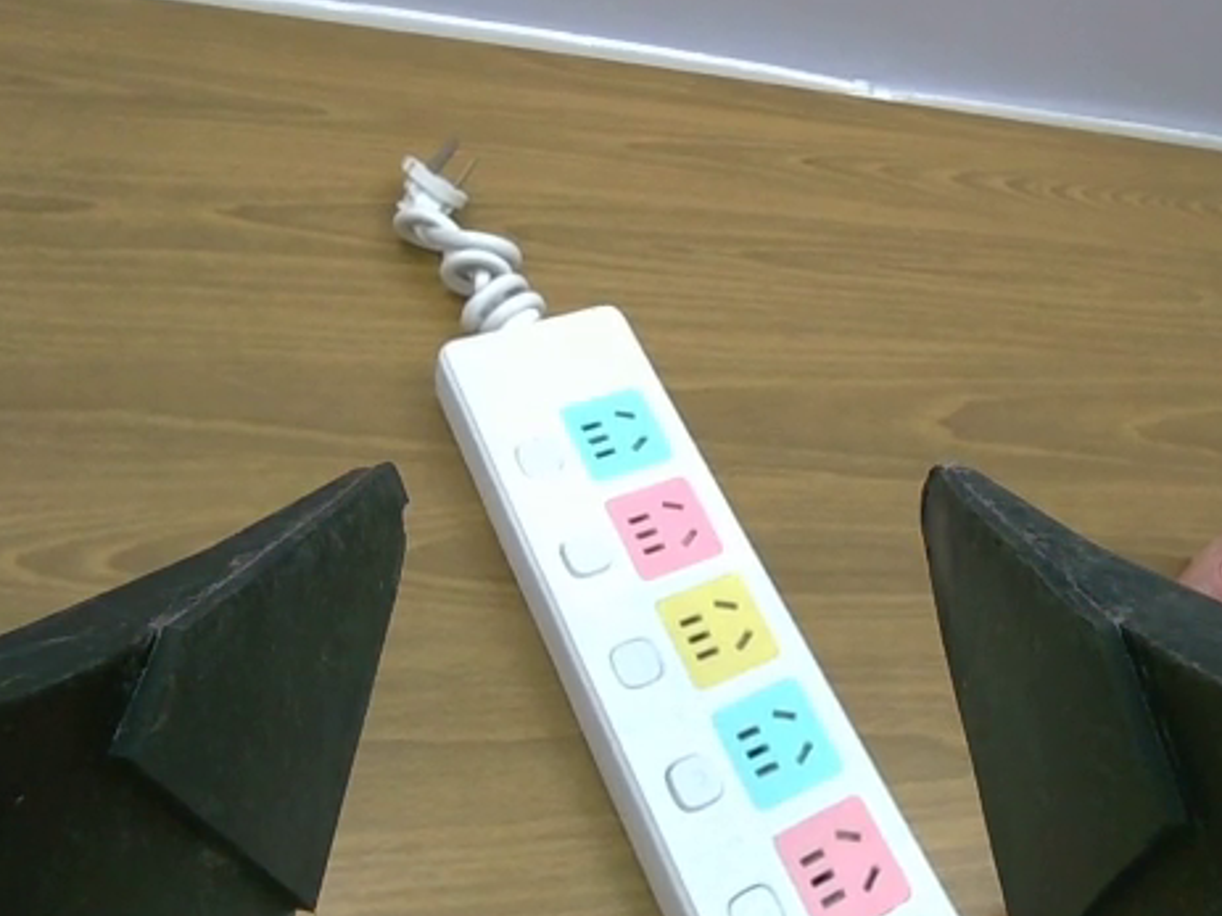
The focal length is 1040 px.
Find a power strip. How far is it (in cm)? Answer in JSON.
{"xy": [787, 872], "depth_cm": 30.9}
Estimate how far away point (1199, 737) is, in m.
0.071
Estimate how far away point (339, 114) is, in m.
0.499
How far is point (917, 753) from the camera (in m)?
0.374
